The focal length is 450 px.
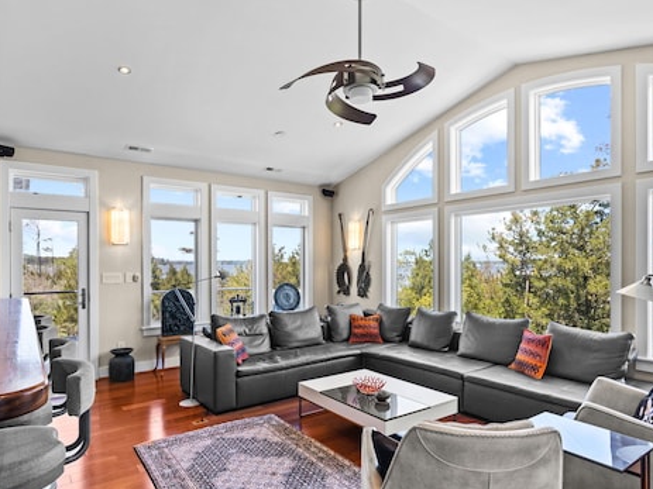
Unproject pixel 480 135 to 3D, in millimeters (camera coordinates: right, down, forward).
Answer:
(1785, -1252, 5222)

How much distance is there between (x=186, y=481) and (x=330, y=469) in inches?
35.5

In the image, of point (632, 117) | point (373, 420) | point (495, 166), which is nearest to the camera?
point (373, 420)

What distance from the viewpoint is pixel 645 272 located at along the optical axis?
12.4 ft

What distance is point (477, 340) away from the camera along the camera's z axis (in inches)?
173

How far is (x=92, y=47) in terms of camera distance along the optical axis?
347cm

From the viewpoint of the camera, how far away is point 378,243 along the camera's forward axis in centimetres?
638

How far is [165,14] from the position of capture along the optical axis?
10.7 feet

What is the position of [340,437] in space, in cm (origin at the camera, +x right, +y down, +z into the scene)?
(11, 152, 344)

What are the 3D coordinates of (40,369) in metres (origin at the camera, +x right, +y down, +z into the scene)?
(-0.74, 0.33, 1.16)

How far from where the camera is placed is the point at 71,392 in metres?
1.58

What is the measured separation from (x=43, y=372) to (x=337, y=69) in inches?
84.0

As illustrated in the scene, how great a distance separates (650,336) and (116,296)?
550 cm

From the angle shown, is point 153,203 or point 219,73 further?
point 153,203

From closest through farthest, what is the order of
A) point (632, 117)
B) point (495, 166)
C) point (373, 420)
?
point (373, 420)
point (632, 117)
point (495, 166)

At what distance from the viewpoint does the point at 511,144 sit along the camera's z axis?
4792 millimetres

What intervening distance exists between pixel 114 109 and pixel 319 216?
348 cm

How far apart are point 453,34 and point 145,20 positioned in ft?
8.15

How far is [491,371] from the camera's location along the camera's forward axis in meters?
3.96

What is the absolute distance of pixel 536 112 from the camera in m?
4.68

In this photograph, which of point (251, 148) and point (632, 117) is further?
point (251, 148)

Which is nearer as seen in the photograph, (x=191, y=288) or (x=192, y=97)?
(x=192, y=97)

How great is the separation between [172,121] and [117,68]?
0.97 m
